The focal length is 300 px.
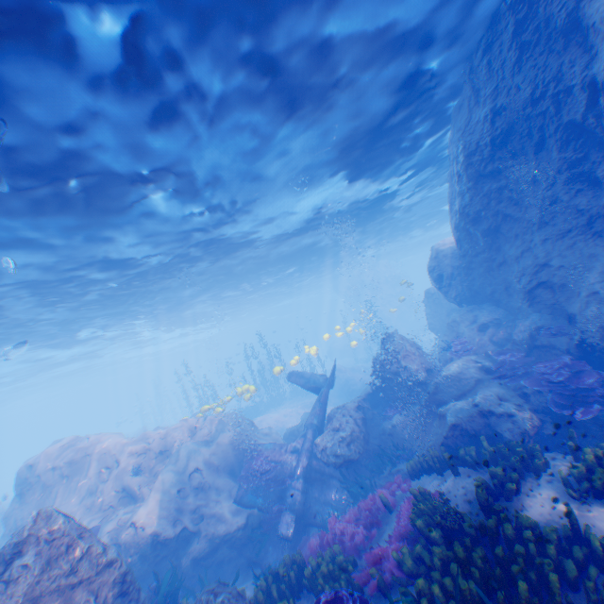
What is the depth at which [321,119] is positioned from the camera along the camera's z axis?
31.7ft

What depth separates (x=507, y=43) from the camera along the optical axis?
8.19m

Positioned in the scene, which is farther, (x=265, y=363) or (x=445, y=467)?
(x=265, y=363)

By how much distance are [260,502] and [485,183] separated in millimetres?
14986

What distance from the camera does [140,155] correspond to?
8.40m

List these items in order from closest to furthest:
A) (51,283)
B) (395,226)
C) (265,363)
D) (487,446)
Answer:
(487,446) → (51,283) → (395,226) → (265,363)

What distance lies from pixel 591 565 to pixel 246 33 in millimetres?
11000

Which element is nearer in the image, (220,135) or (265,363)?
(220,135)

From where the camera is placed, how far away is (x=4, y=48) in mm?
5043

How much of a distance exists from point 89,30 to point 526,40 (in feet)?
33.1

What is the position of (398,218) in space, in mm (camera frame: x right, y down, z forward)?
(8193, -7074, 25578)

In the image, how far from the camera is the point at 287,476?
41.7 feet

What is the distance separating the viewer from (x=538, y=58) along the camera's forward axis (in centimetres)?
785

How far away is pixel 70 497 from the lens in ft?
44.1

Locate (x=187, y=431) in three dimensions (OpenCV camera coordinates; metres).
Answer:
(-6.00, 6.79, 15.80)

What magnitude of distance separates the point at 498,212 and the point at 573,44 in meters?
5.00

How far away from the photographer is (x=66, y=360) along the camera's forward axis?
35.0 metres

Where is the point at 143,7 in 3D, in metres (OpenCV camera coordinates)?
(-2.71, -5.05, 5.17)

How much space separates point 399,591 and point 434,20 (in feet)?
39.5

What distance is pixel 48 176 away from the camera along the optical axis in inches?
314

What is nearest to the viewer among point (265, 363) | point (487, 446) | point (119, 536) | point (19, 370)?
point (487, 446)

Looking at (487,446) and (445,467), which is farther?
(445,467)

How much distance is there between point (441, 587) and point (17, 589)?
8109 mm
